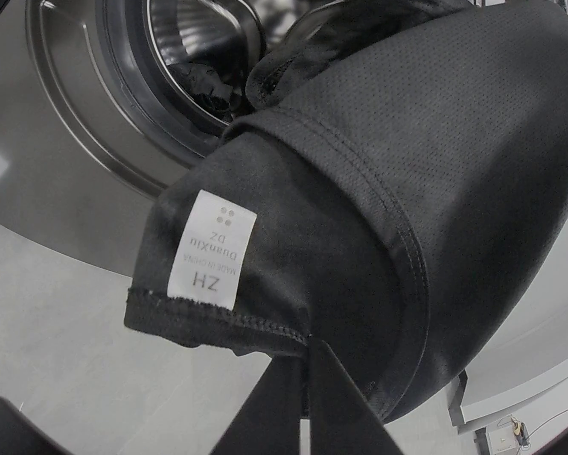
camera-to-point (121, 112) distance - 0.156 m
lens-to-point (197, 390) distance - 0.339 m
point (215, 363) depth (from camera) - 0.395 m
